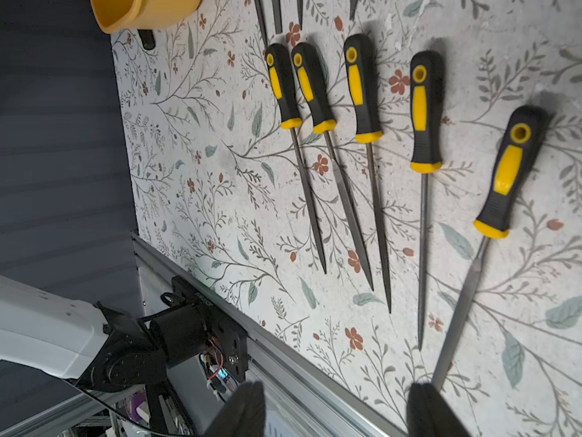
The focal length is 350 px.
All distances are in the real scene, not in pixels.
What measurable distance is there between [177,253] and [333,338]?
0.332m

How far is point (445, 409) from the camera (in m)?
0.077

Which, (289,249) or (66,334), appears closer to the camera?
(289,249)

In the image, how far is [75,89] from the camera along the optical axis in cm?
62.6

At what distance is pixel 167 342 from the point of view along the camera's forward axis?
1.509 ft

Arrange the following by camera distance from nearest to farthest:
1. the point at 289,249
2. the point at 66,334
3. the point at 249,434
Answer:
1. the point at 249,434
2. the point at 289,249
3. the point at 66,334

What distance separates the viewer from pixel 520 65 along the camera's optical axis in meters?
0.150

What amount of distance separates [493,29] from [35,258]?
73.4 cm

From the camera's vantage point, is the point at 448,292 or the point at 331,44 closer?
the point at 448,292

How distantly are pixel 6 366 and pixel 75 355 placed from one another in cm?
37.3

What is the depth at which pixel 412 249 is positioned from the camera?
22.1cm

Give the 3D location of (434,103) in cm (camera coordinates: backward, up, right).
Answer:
(-17.8, 5.9, 7.9)

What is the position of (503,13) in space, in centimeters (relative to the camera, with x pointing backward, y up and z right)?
(-15.1, 9.2, 10.2)

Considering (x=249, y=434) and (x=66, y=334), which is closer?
(x=249, y=434)

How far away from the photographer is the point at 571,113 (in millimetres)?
138

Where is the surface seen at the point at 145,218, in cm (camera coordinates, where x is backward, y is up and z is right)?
(-64.0, 0.2, -24.4)

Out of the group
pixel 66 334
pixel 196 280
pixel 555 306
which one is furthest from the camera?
pixel 196 280

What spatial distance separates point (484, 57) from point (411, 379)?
20.2 cm

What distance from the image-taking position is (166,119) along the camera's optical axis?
0.487m

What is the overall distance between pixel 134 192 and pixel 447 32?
0.600 m

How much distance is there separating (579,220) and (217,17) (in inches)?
13.44

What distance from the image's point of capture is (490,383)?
0.643 feet

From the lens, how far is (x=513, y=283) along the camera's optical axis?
6.83 inches
